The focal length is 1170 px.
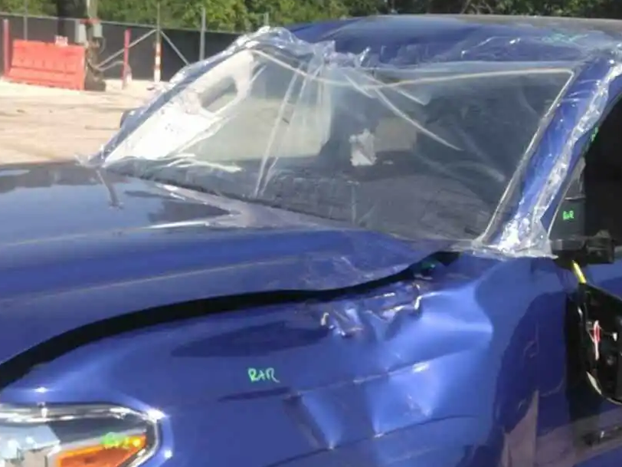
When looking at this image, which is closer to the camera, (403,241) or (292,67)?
(403,241)

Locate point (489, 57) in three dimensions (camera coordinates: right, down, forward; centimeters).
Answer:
(52, -51, 351)

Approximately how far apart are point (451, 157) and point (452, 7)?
1284 inches

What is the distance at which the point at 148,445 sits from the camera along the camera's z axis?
200 cm

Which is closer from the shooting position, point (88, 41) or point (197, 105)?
point (197, 105)

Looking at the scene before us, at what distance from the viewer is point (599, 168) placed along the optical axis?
12.0ft

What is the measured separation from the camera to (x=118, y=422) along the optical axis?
1988 mm

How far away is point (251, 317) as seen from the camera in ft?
7.57

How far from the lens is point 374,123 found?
11.5ft

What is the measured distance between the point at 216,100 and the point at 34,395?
2.14 m

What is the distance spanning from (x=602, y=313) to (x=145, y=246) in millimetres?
1122

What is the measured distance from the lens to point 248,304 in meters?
2.35

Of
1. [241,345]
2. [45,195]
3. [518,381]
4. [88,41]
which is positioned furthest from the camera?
[88,41]

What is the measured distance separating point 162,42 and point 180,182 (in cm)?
3477

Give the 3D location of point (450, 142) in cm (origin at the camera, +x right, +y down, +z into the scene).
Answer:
(39, -25, 331)

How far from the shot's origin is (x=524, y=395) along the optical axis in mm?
2688

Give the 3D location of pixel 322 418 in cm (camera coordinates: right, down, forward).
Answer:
(2, 36, 224)

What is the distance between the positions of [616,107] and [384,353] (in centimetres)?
129

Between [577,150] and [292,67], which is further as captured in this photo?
[292,67]

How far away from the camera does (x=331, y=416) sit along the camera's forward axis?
7.39ft

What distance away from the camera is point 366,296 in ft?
8.30

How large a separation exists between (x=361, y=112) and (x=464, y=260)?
0.90 metres

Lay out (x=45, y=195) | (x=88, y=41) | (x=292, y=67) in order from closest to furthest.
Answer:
(x=45, y=195) < (x=292, y=67) < (x=88, y=41)
